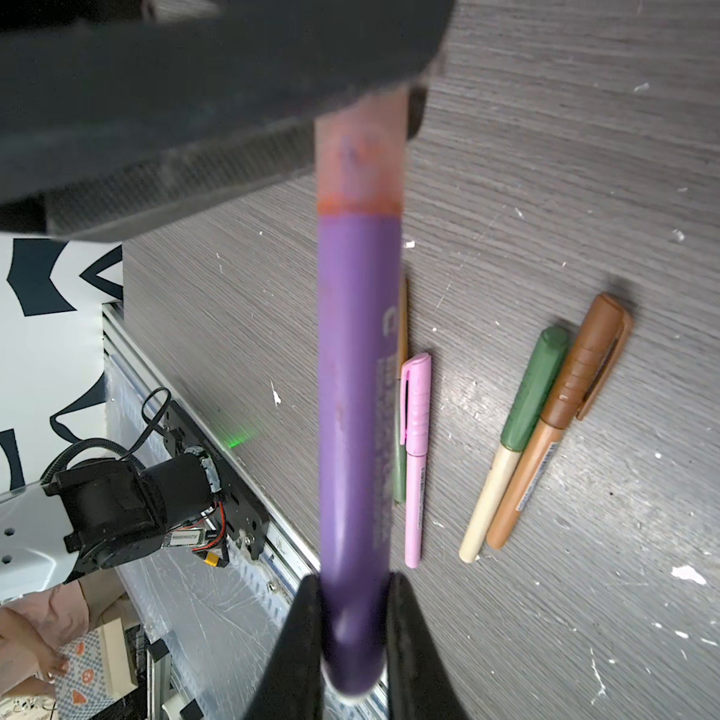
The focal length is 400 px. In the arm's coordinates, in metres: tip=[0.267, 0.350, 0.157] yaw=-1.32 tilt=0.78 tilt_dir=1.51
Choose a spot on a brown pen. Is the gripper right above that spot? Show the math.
Brown pen: pixel (605, 328)
Where the gripper would land: (555, 428)
Gap right in the image ~ 0.015 m
Gap up in the image ~ 0.046 m
Image right, in the arm's axes = (cos(yaw), sin(yaw)) = (cos(-1.32), sin(-1.32)) = (0.248, -0.969)
Image up, in the arm's axes = (-sin(yaw), cos(yaw)) = (0.969, 0.248)
Move = gap right * image right + gap up * image up = 0.015 * (0.248, -0.969) + 0.046 * (0.969, 0.248) = (0.048, -0.003) m
New position = tip + move = (0.267, 0.350) + (0.048, -0.003) = (0.315, 0.347) m
Length of the move = sqrt(0.048**2 + (-0.003)**2) = 0.048 m
Lined up (within 0.02 m)? 0.048 >= 0.02, so no
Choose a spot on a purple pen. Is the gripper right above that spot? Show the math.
Purple pen: pixel (361, 188)
Where the gripper would land: (555, 428)
Gap right in the image ~ 0.009 m (measured in the arm's xy plane; from this camera angle, the point appears left of the landing spot)
Gap up in the image ~ 0.081 m
Image right, in the arm's axes = (cos(yaw), sin(yaw)) = (cos(-1.32), sin(-1.32)) = (0.248, -0.969)
Image up, in the arm's axes = (-sin(yaw), cos(yaw)) = (0.969, 0.248)
Move = gap right * image right + gap up * image up = 0.009 * (0.248, -0.969) + 0.081 * (0.969, 0.248) = (0.081, 0.011) m
New position = tip + move = (0.267, 0.350) + (0.081, 0.011) = (0.348, 0.361) m
Length of the move = sqrt(0.081**2 + 0.011**2) = 0.082 m
Lined up (within 0.02 m)? 0.082 >= 0.02, so no
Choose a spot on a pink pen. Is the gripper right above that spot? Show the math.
Pink pen: pixel (417, 368)
Where the gripper would land: (555, 428)
Gap right in the image ~ -0.074 m
Gap up in the image ~ 0.014 m
Image right, in the arm's axes = (cos(yaw), sin(yaw)) = (cos(-1.32), sin(-1.32)) = (0.248, -0.969)
Image up, in the arm's axes = (-sin(yaw), cos(yaw)) = (0.969, 0.248)
Move = gap right * image right + gap up * image up = -0.074 * (0.248, -0.969) + 0.014 * (0.969, 0.248) = (-0.005, 0.075) m
New position = tip + move = (0.267, 0.350) + (-0.005, 0.075) = (0.262, 0.425) m
Length of the move = sqrt((-0.005)**2 + 0.075**2) = 0.075 m
Lined up (within 0.02 m)? 0.075 >= 0.02, so no
